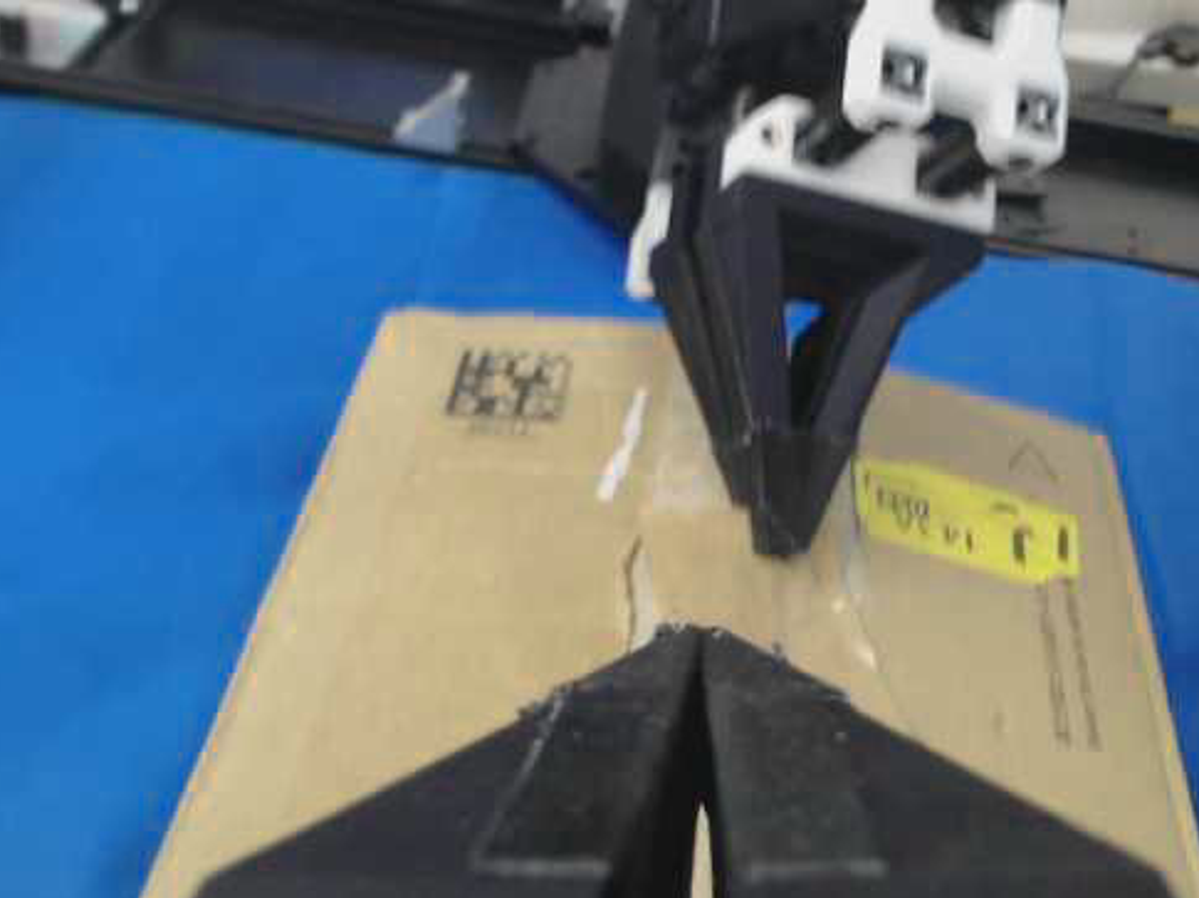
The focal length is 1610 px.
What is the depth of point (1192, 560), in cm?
61.4
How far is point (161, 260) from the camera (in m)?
0.641
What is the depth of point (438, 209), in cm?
71.0
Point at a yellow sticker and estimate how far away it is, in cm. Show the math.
Location: (920, 508)
Opposite edges: (856, 488), (1078, 557)
Apparent size = sqrt((1078 - 856)**2 + (557 - 488)**2) = 232 px
Physical size ~ 6.2 cm
Distance = focal length * physical size / apparent size = 1610 * 6.2 / 232 = 43.0 cm
